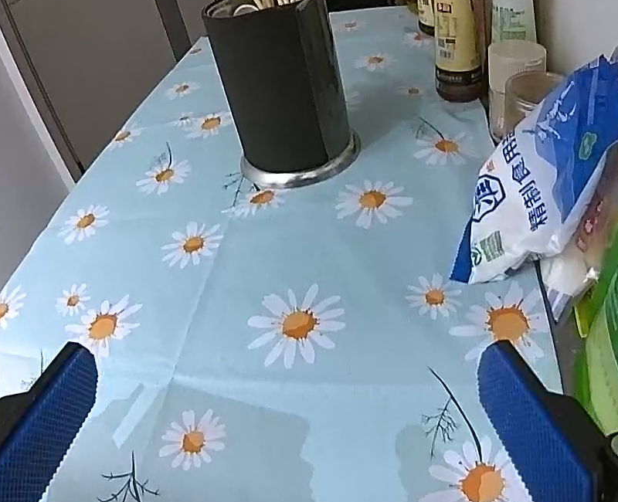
Estimate the true distance between the spot at pixel (551, 67) and the spot at pixel (181, 134). Give it in cm. 42.6 centimetres.
How far is the spot at pixel (521, 268) away from the spot at pixel (602, 155)? Give it in cm. 12.6 centimetres.
What's the z-distance of the spot at pixel (521, 268) from the camera? Give it in cm. 30.5 centimetres.
Say whether the spot at pixel (602, 155) sits closer to the lens than the spot at pixel (98, 339) does. (Y/N) Y.
Measure the straight-line distance from the spot at pixel (397, 62) to the spot at pixel (98, 339). Give it in cm. 49.2 centimetres.
Which of the spot at pixel (424, 7) or the spot at pixel (551, 67) is the shorter distance from the camera? The spot at pixel (551, 67).
distance from camera to the spot at pixel (181, 134)? Give it in cm. 55.3 centimetres.
